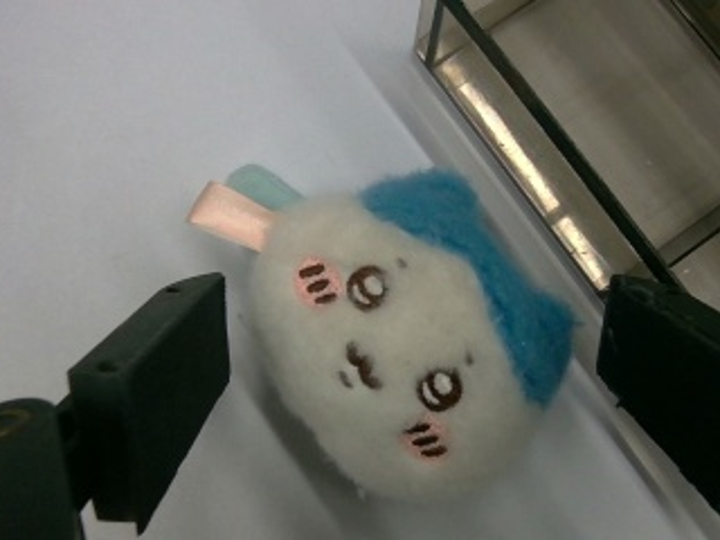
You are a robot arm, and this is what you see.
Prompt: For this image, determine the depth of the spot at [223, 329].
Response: I'd say 3.6 inches.

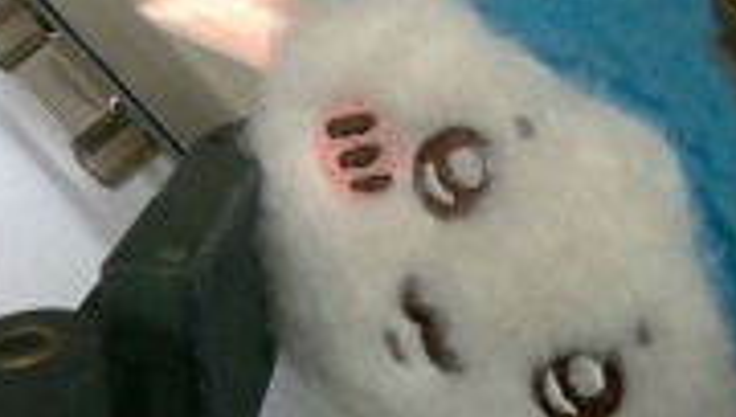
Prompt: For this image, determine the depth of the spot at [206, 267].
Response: I'd say 2.5 inches.

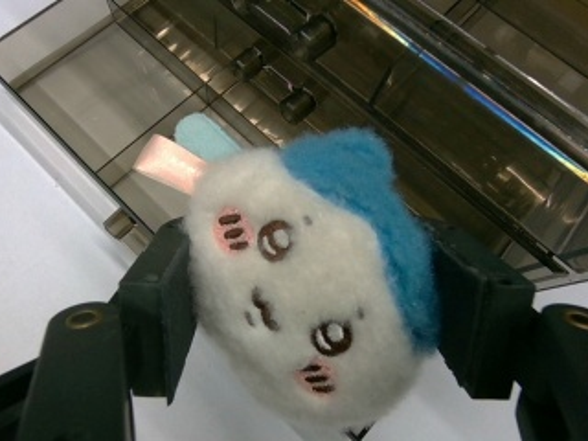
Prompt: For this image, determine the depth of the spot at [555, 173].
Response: I'd say 3.9 inches.

